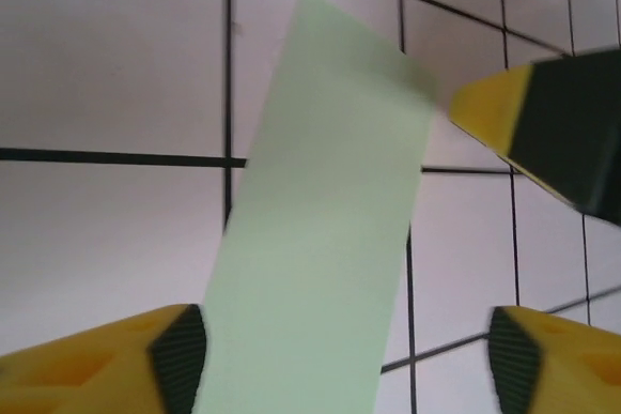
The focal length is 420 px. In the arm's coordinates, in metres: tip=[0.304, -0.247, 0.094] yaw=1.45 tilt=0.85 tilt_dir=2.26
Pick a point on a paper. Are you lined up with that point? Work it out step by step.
Paper: pixel (303, 290)
Where the gripper would land if lowered vertically: (206, 280)
Offset right in the image ≈ 0.042 m
Offset up in the image ≈ -0.008 m
Image right, in the arm's axes = (cos(yaw), sin(yaw)) = (cos(1.45), sin(1.45)) = (0.121, 0.993)
Image up, in the arm's axes = (-sin(yaw), cos(yaw)) = (-0.993, 0.121)
Move = offset right × image right + offset up × image up = 0.042 × (0.121, 0.993) + (-0.008) × (-0.993, 0.121) = (0.013, 0.041) m
New position = tip + move = (0.304, -0.247) + (0.013, 0.041) = (0.317, -0.206) m
Length of the move = √(0.013² + 0.041²) = 0.043 m
Lined up (within 0.02 m)? 0.043 ≥ 0.02, so no
